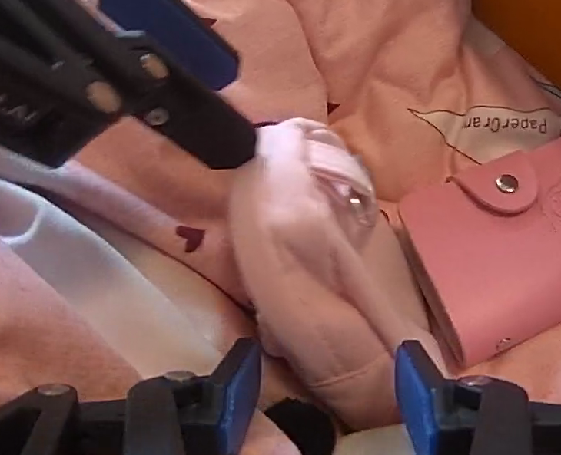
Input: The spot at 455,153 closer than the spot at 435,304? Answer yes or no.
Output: No
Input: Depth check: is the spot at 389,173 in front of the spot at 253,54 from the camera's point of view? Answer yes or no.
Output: No
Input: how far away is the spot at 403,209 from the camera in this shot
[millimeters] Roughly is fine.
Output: 245
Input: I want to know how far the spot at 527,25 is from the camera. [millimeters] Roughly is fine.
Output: 258
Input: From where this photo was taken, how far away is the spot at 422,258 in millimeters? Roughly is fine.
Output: 233
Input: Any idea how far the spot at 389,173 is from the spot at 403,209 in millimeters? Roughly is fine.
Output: 29
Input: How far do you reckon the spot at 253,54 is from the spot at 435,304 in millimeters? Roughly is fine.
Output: 126
